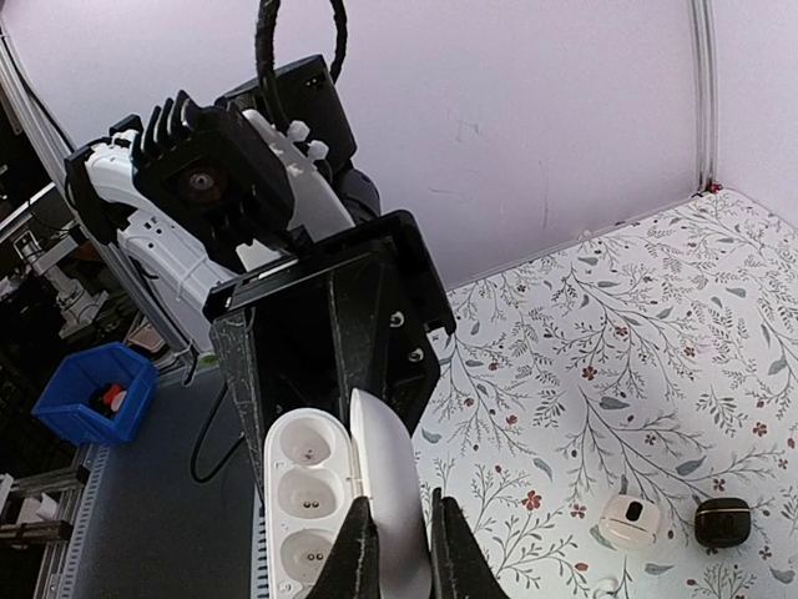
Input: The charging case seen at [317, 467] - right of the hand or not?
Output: no
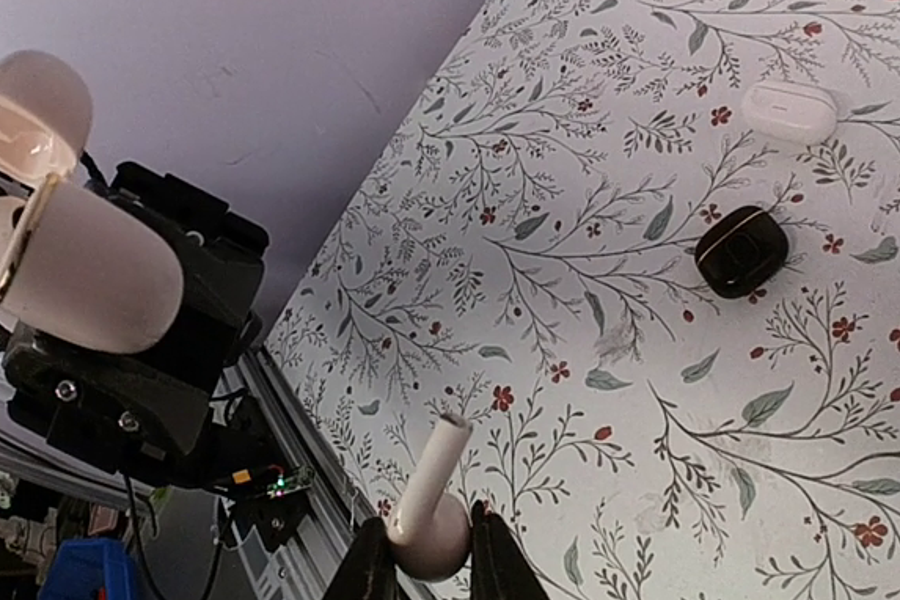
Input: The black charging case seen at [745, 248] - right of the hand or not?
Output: yes
